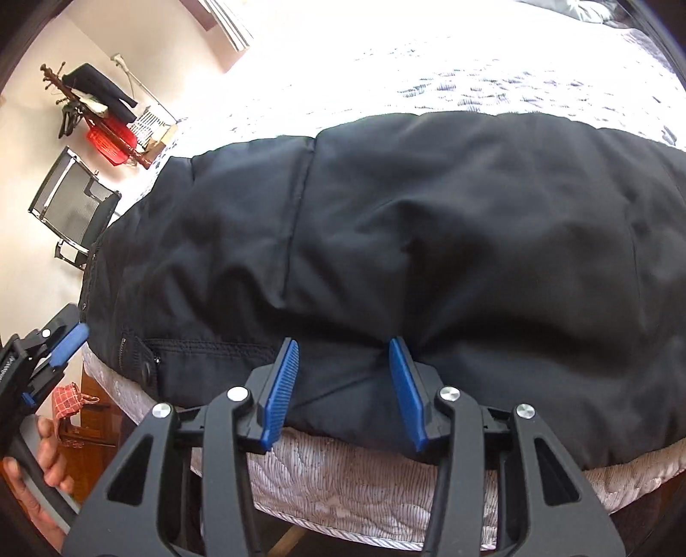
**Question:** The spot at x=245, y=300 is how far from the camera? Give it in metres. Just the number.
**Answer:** 0.119

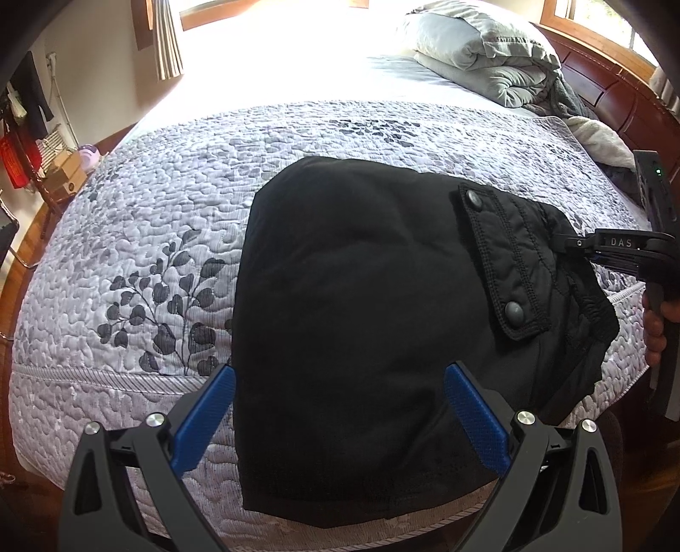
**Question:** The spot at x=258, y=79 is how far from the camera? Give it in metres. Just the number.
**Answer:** 0.689

